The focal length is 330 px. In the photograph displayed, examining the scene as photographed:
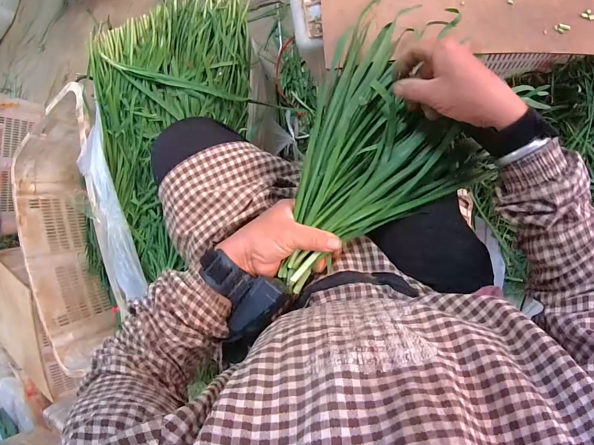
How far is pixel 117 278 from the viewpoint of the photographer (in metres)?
0.53

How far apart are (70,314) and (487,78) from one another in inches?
46.24

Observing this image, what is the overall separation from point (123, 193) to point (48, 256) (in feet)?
1.79

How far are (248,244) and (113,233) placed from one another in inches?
13.57

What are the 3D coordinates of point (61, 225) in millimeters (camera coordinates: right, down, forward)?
(-796, 22, 909)

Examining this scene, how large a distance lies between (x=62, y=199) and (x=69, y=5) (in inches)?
42.36

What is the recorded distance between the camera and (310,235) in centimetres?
33.3

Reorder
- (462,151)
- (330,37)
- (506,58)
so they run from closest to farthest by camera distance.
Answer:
(462,151) → (330,37) → (506,58)

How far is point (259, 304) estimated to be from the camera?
32.8 cm

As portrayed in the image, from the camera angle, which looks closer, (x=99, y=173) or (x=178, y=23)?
(x=178, y=23)

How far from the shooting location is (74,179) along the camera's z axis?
0.97 metres

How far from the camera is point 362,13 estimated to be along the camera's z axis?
392 mm

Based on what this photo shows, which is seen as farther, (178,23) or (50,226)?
(50,226)

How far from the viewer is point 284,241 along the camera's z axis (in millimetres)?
329

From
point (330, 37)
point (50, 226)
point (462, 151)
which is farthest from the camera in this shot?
point (50, 226)

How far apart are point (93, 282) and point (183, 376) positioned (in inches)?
33.87

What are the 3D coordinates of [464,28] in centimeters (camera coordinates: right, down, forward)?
(22.2, -26.8, 35.7)

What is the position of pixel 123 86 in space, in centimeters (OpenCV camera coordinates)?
(-33.6, -24.4, 52.6)

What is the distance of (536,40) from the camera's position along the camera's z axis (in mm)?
329

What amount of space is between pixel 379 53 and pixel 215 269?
11.81 inches

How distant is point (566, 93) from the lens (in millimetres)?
453

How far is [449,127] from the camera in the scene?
307mm

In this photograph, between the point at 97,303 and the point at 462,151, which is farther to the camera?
the point at 97,303
